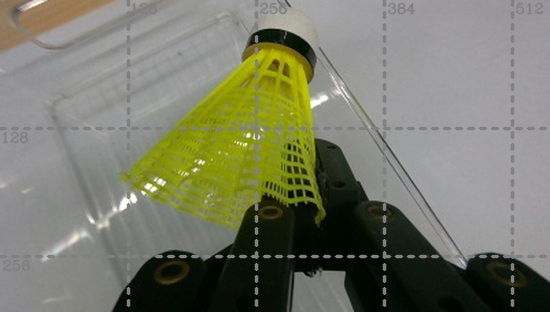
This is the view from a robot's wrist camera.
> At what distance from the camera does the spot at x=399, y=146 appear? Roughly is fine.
Around 192 mm
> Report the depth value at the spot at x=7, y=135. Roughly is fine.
Around 207 mm
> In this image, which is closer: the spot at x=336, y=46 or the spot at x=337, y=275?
The spot at x=337, y=275
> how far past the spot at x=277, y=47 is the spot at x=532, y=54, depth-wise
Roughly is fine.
Around 91 mm
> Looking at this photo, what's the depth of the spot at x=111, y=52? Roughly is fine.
Around 218 mm
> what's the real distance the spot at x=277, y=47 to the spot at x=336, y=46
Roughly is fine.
Around 115 mm
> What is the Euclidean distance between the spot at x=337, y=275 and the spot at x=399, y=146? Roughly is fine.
Around 90 mm
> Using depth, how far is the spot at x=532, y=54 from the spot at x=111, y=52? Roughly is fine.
Around 299 mm
